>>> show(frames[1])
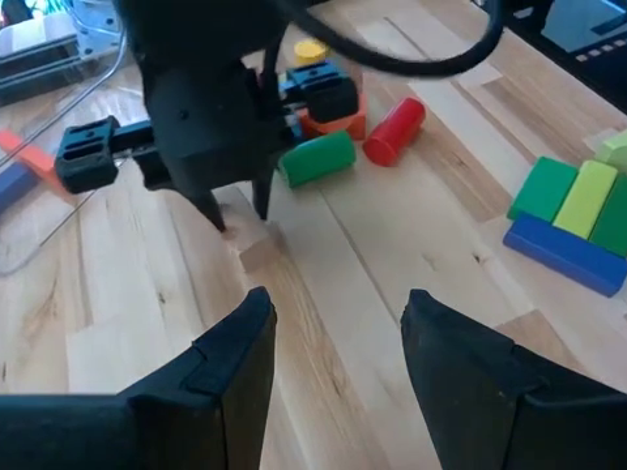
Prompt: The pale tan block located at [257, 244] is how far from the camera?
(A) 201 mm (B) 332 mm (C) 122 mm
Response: (B) 332 mm

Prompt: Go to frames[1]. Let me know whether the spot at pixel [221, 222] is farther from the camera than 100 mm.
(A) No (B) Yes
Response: (B) Yes

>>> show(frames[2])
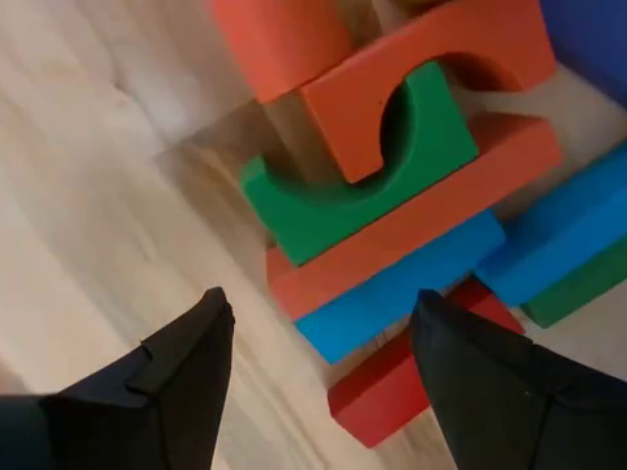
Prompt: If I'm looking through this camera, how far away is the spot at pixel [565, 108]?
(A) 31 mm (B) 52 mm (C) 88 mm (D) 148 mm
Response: (D) 148 mm

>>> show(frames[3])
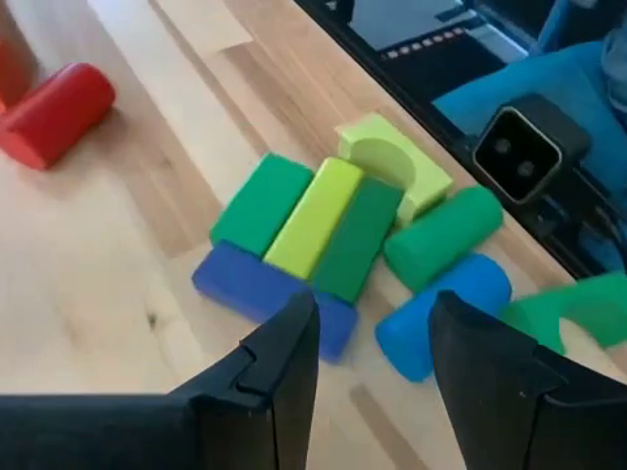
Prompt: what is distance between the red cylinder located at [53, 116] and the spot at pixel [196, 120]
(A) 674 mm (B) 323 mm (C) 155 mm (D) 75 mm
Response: (D) 75 mm

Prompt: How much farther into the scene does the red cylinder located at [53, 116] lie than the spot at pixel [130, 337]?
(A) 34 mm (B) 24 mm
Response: (A) 34 mm

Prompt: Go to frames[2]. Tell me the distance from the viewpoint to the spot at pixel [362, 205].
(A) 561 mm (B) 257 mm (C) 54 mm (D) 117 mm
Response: (D) 117 mm

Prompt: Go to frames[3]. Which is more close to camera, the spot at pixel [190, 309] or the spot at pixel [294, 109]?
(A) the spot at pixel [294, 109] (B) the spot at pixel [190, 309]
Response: (B) the spot at pixel [190, 309]

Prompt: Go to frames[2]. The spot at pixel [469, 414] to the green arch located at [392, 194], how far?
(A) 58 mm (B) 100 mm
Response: (A) 58 mm

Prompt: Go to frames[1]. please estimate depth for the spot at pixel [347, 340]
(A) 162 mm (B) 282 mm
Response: (B) 282 mm

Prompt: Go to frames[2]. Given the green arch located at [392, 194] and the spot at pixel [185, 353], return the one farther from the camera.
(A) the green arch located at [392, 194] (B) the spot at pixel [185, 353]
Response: (A) the green arch located at [392, 194]

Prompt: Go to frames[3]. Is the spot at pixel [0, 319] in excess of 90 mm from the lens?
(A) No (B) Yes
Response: (B) Yes

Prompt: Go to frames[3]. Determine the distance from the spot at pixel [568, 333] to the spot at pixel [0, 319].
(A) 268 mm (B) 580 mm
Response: (A) 268 mm

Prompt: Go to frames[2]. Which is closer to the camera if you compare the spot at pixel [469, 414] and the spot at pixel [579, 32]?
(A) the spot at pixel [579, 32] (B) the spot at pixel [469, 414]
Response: (B) the spot at pixel [469, 414]

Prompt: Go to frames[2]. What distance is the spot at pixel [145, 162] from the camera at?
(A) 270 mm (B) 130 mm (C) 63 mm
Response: (B) 130 mm

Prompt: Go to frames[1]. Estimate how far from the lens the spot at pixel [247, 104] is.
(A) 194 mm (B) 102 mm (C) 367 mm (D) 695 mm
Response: (A) 194 mm

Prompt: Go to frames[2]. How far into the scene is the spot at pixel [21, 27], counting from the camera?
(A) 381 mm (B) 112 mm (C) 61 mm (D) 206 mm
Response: (B) 112 mm

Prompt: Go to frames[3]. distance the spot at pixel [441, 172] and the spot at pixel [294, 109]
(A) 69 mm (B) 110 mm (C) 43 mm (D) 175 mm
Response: (B) 110 mm

